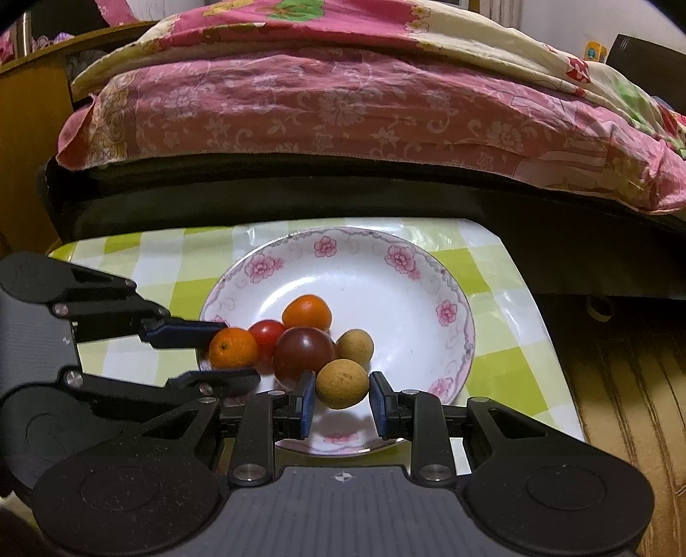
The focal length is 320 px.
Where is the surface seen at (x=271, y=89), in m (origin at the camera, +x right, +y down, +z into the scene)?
(-0.069, -0.199, 0.244)

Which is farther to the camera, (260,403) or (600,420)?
(600,420)

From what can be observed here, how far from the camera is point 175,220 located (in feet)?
1.037

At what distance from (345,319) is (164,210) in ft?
0.806

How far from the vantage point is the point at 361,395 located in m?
0.141

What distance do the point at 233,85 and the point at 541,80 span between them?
33.1 cm

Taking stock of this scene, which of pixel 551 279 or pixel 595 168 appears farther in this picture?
pixel 551 279

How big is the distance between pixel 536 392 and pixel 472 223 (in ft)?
0.622

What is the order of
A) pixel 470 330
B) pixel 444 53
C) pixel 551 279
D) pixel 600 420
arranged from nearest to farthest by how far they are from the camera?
1. pixel 470 330
2. pixel 444 53
3. pixel 551 279
4. pixel 600 420

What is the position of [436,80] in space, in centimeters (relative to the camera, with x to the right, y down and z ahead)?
(8.6, -20.8, 23.6)

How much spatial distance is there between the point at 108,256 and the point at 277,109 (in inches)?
9.53

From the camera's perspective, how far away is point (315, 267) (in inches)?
10.36

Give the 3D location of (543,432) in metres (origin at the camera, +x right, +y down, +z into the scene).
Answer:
(0.049, 0.032, 0.063)

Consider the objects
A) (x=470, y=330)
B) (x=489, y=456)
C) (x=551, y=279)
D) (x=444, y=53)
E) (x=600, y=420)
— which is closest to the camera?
(x=489, y=456)

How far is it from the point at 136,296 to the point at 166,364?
0.081 meters

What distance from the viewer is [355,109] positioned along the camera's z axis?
0.829ft

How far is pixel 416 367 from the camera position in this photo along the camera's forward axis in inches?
7.98

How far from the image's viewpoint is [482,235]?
301 mm

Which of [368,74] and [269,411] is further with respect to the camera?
[368,74]

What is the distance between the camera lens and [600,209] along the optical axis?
29.2cm

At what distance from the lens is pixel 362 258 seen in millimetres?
262

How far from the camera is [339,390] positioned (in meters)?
0.138

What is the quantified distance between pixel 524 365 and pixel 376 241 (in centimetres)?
15.3
